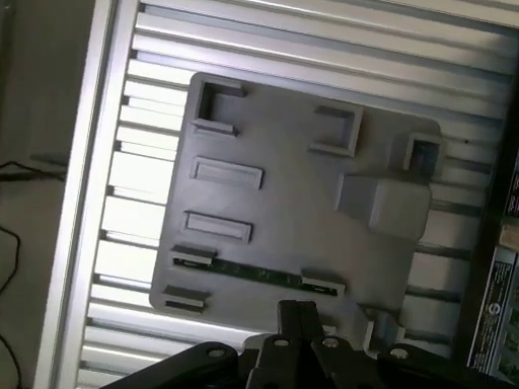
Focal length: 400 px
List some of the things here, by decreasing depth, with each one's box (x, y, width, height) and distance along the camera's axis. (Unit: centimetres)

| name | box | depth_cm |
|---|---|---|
| gray plastic tray | [150, 74, 294, 260] | 34.0 |
| green RAM module | [173, 258, 165, 39] | 33.4 |

